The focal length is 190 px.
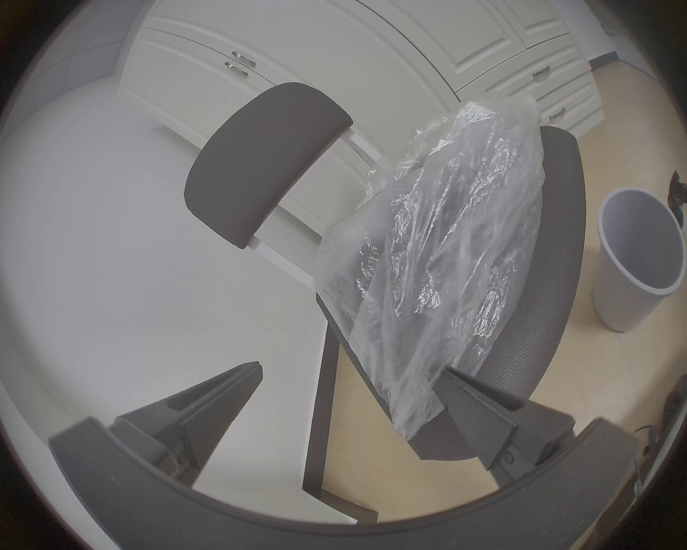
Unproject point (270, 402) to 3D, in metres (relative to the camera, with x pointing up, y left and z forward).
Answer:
(-0.458, 0.264, 0.565)

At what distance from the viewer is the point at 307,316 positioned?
0.87m

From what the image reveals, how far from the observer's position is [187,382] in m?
0.41

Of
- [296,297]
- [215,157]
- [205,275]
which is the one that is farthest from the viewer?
[296,297]

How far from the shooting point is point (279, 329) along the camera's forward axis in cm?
74.0

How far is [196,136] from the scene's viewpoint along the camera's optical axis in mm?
534

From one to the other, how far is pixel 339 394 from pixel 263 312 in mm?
485

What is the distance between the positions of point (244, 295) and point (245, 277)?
0.272 feet

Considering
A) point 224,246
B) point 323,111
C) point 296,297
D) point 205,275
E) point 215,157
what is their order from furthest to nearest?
point 296,297, point 224,246, point 205,275, point 323,111, point 215,157

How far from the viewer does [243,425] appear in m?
0.46

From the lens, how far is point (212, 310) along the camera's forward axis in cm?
58.0

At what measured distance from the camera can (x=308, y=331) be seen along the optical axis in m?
0.84

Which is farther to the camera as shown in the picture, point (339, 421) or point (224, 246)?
point (224, 246)

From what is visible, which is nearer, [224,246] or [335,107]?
[335,107]

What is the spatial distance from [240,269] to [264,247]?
46.4 centimetres

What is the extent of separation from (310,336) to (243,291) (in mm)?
361

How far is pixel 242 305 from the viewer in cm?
67.4

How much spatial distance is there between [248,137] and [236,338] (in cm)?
62.3

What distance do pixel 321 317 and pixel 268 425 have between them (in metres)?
0.54

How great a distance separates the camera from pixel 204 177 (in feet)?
0.91

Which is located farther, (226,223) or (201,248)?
(201,248)

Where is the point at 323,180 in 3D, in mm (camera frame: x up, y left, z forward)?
(380, 77, 687)

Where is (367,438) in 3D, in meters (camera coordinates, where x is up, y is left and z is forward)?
(-0.565, -0.085, 0.515)
